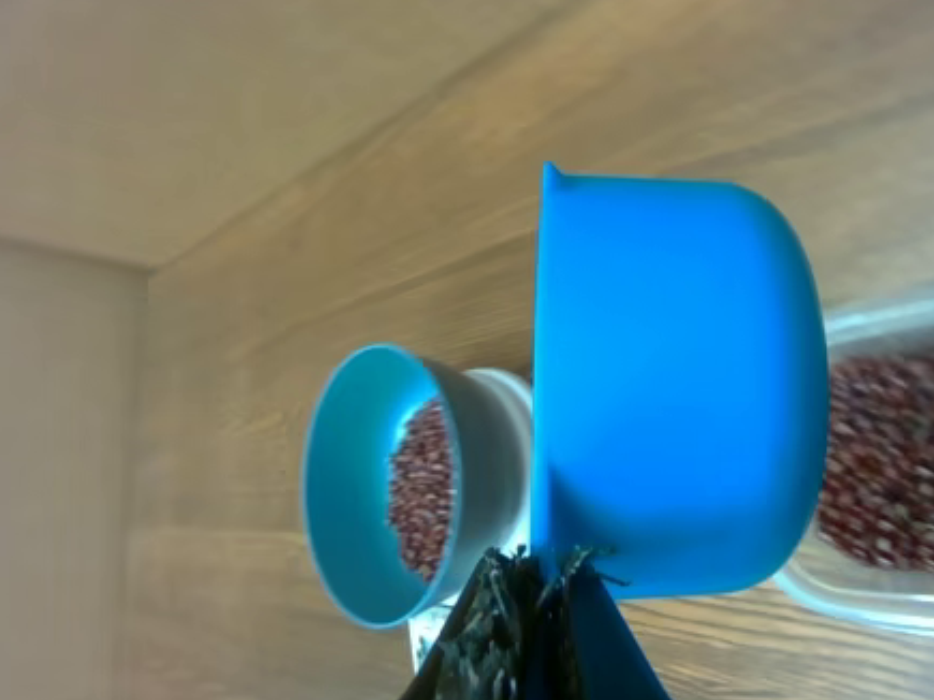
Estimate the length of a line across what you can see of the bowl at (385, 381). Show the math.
True size ≈ 16.1 cm
Edges: (416, 355), (416, 613)
Apparent size = 613 - 355 = 258 px
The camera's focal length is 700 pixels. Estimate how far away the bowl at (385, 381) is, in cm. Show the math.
Distance from the camera = focal length × true size / apparent size = 700 × 16.1 / 258 = 43.7 cm
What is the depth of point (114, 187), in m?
0.781
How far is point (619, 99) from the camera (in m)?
0.459
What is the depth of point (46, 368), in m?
0.974
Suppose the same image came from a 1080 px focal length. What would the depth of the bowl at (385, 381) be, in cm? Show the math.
Distance from the camera = focal length × true size / apparent size = 1080 × 16.1 / 258 = 67.4 cm
